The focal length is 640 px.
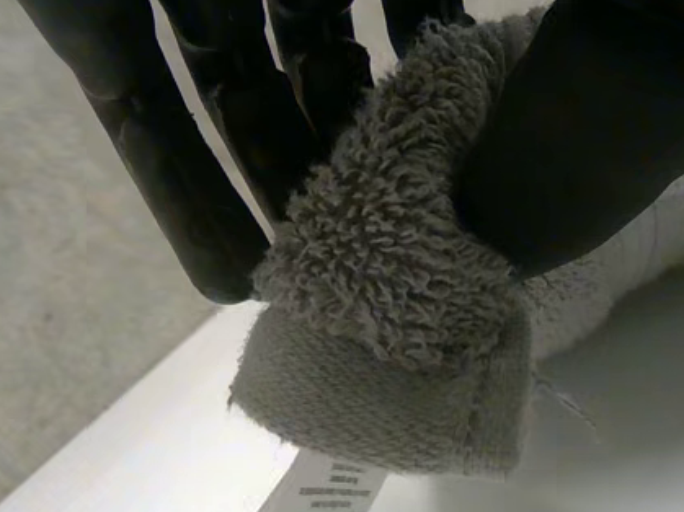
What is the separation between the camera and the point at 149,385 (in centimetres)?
60.5

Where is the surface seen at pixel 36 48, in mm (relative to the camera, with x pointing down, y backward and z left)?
(-184, -605, 269)

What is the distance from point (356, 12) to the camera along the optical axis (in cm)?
73.8

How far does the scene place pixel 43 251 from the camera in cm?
60.5

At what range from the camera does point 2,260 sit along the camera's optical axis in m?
0.59

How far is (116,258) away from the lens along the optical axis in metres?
0.63

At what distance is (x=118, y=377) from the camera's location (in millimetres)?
631

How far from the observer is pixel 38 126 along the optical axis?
0.60m

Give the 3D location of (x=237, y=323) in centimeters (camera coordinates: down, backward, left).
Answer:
(6.2, -59.2, 9.4)

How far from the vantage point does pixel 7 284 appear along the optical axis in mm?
593

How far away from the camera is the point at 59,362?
0.61m

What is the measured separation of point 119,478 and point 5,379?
0.660ft

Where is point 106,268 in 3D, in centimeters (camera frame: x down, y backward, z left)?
(1.3, -62.8, 22.1)
